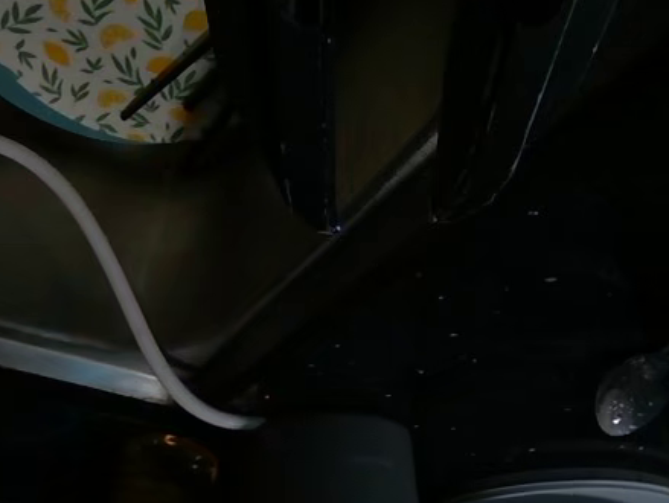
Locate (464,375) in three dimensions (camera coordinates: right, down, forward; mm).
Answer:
(78, 75, 360)

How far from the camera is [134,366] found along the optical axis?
410mm

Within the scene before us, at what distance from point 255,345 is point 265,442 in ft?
0.25

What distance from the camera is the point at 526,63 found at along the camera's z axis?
74 millimetres

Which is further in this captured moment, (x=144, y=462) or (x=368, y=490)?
(x=144, y=462)

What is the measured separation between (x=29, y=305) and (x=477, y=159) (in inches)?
14.77

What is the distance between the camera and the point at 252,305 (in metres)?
0.37

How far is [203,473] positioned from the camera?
1.495 feet

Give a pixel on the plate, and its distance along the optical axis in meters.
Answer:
[72, 17], 0.391 meters

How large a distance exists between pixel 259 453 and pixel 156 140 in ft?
0.82

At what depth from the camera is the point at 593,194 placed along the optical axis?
0.775 feet

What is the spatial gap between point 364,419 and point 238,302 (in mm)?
114

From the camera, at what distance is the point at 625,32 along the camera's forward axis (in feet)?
0.64

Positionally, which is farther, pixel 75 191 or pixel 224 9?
pixel 75 191

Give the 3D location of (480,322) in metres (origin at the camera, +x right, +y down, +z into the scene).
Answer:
(0.076, 0.037, 0.313)

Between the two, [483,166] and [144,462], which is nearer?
[483,166]

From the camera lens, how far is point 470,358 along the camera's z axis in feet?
1.13

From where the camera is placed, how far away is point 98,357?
0.40 m
